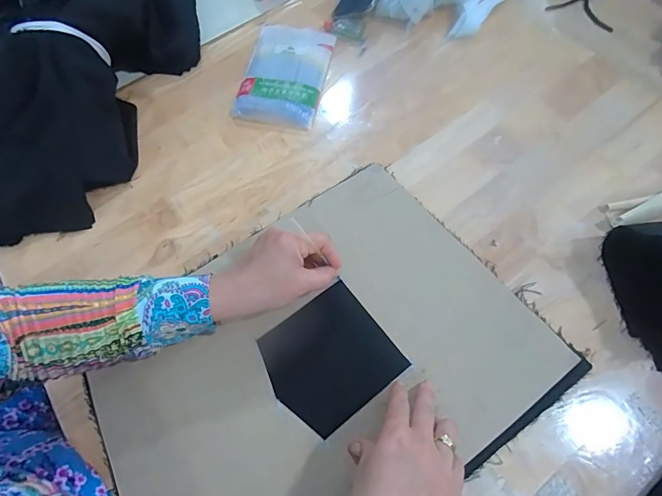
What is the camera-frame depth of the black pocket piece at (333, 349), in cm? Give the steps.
Edges: (279, 400), (375, 320)
Physical size parallel to the image plane ≈ 12.8 cm
Apparent size = sqrt((375 - 279)^2 + (400 - 320)^2) = 125 px
Focal length ≈ 380 px
Depth = focal length * physical size / apparent size = 380 * 12.8 / 125 = 38.9 cm
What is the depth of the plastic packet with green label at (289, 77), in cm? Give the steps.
Edges: (297, 27), (269, 124)
Physical size parallel to the image plane ≈ 14.4 cm
Apparent size = sqrt((297 - 269)^2 + (124 - 27)^2) = 101 px
Depth = focal length * physical size / apparent size = 380 * 14.4 / 101 = 54.2 cm
